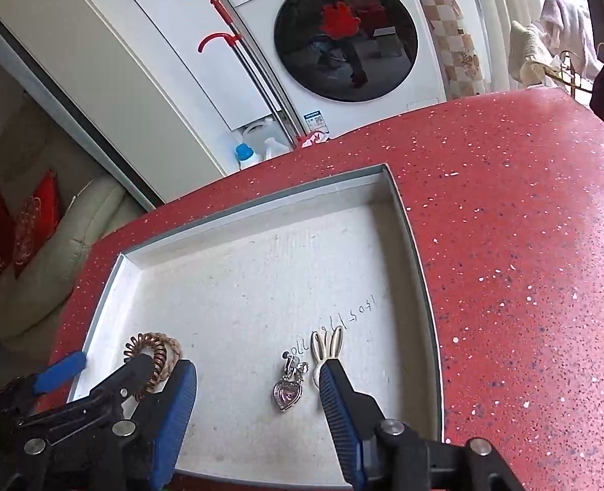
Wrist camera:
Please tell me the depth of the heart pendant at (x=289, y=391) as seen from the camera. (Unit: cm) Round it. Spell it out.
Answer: Seventeen centimetres
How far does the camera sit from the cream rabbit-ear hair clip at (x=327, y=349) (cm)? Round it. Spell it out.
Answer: Eighteen centimetres
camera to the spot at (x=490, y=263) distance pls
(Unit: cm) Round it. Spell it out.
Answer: Eighteen centimetres
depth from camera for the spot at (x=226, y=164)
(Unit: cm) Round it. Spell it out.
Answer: One hundred three centimetres
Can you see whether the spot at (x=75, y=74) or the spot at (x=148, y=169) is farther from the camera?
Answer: The spot at (x=148, y=169)
